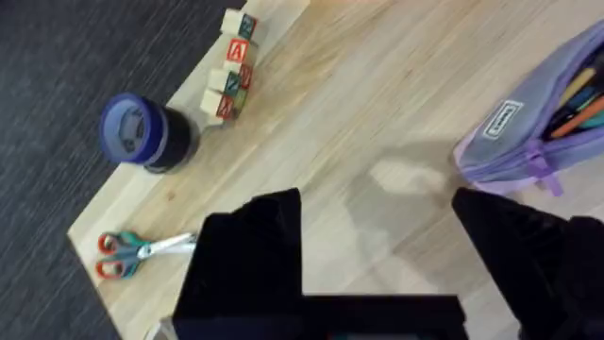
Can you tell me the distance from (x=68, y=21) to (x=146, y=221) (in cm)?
216.7

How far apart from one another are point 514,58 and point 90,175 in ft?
7.154

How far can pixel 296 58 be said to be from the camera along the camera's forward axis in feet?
1.595

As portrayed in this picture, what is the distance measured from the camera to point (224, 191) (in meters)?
0.531

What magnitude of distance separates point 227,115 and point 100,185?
1.797 metres

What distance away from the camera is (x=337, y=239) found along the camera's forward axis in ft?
1.491

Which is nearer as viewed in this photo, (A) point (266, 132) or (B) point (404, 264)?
(B) point (404, 264)

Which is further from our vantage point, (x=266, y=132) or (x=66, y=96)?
(x=66, y=96)

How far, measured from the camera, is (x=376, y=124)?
43.8cm

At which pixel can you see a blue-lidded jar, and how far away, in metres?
(142, 132), 0.501 metres

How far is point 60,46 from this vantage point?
2.142m

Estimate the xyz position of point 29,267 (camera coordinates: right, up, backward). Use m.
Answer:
(-1.745, -0.611, -2.223)

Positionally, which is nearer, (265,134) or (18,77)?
(265,134)

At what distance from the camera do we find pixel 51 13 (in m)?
2.190

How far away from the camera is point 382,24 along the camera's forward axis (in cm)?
43.8

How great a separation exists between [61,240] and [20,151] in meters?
0.721

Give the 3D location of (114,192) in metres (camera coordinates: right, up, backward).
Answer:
(-0.338, -0.035, -0.629)

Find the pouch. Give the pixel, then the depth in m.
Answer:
[529, 123], 0.294 m

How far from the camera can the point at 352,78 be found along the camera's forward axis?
1.484 ft
